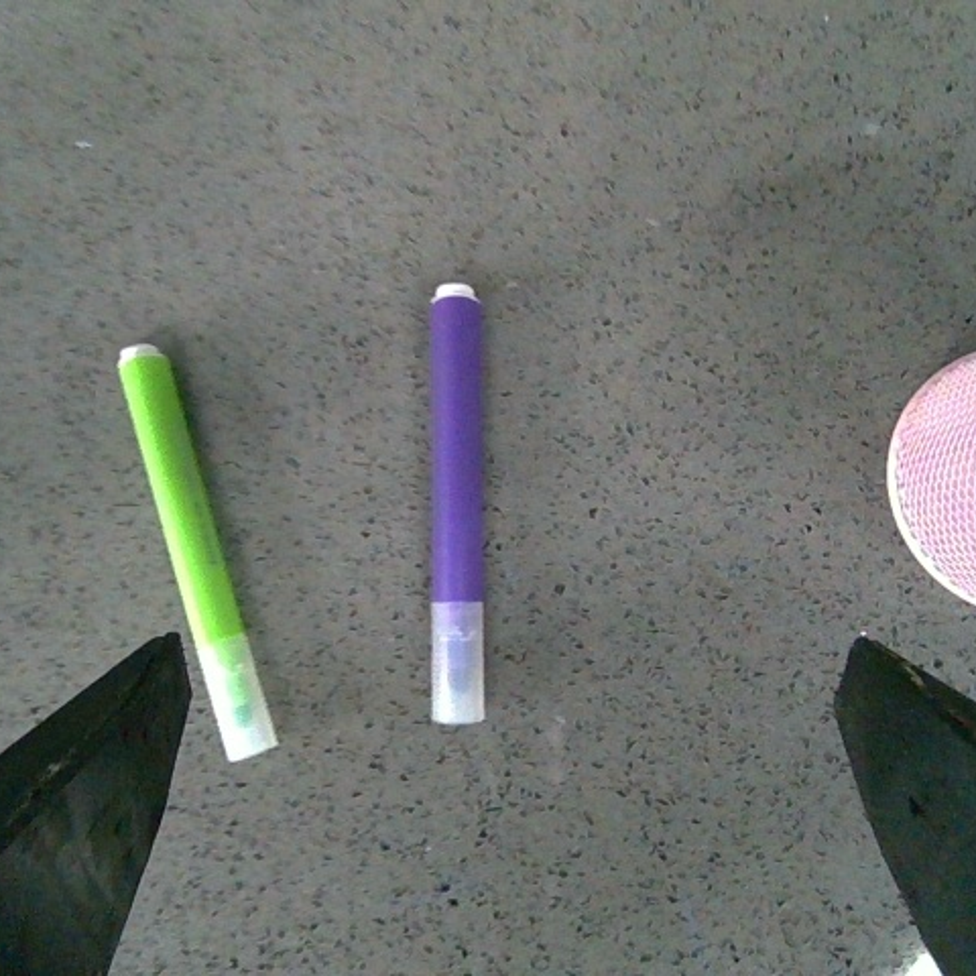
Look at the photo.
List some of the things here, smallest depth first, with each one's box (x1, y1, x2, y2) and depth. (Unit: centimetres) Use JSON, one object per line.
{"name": "purple marker", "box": [431, 285, 484, 724], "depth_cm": 24.9}
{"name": "green marker", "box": [118, 344, 277, 762], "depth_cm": 25.0}

